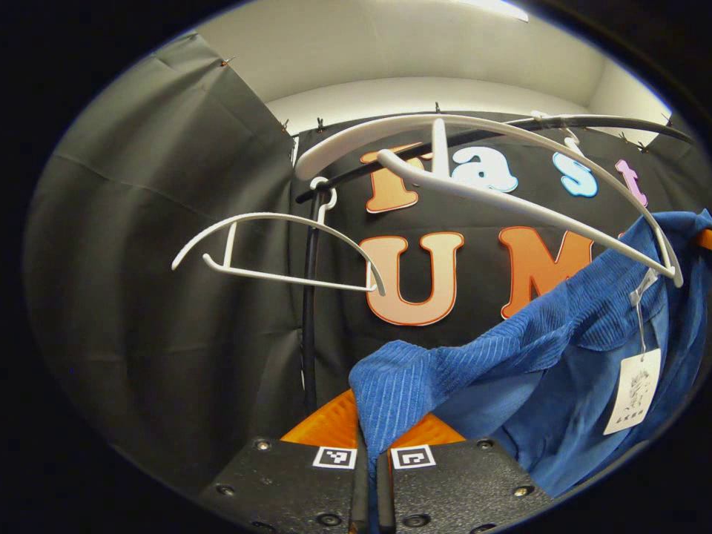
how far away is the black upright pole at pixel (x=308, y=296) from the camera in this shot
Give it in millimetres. The distance from the camera to the black upright pole at pixel (x=308, y=296) is 330 mm.
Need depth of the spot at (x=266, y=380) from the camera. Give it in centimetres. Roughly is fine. From the lens, the spot at (x=266, y=380) is about 64 cm away.
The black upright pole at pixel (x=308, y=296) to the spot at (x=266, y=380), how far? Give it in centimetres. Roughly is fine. Straight-line distance, the black upright pole at pixel (x=308, y=296) to the spot at (x=266, y=380): 52 cm.
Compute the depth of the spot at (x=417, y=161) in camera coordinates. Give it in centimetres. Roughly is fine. The distance between the lens and the spot at (x=417, y=161) is 74 cm.
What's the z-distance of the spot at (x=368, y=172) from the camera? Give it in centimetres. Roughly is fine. The camera is separated from the spot at (x=368, y=172) by 30 cm.
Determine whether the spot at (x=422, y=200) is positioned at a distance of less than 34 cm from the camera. no
